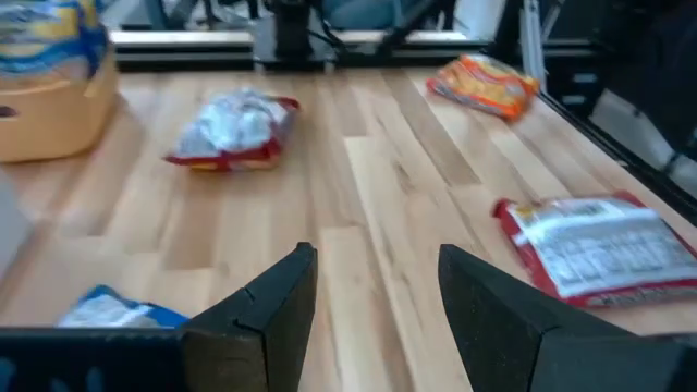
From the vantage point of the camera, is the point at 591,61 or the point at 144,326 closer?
the point at 144,326

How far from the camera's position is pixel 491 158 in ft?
1.349

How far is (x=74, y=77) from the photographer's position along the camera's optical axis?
1.327ft

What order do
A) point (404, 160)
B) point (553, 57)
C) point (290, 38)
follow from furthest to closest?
1. point (553, 57)
2. point (290, 38)
3. point (404, 160)

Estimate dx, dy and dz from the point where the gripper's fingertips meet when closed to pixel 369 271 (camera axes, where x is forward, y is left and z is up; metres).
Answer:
(0.172, -0.005, -0.039)

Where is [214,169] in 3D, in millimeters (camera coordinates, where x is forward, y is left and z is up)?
(360, 140, 31)

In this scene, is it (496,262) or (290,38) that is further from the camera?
(290,38)

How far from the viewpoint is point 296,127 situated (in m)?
0.438

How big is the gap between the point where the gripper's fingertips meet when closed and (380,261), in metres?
0.184

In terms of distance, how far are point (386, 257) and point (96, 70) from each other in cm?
41.2

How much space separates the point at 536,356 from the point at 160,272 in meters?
0.276

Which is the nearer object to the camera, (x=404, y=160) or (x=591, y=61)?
(x=404, y=160)

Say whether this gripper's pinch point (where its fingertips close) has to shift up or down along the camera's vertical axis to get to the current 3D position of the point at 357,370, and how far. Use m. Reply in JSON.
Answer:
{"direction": "down", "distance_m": 0.090}

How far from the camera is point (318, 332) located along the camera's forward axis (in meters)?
0.242

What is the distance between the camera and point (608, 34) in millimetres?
644

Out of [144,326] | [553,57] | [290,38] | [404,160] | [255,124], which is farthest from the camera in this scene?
[553,57]

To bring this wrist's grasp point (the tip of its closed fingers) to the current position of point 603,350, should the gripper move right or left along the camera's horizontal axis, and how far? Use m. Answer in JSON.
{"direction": "right", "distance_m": 0.024}

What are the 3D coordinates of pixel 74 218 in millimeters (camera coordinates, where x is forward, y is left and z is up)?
(305, 241, -17)

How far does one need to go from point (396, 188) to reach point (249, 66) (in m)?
0.346

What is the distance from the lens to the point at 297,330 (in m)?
0.079

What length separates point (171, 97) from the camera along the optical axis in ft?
1.562

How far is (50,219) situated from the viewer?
0.991 ft

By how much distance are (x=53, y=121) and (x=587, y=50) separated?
811 millimetres

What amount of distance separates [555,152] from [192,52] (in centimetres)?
56.2

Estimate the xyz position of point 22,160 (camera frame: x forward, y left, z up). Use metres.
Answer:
(0.354, 0.333, 0.039)

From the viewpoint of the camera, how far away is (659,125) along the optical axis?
2.198 metres

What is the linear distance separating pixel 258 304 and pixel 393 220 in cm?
26.7
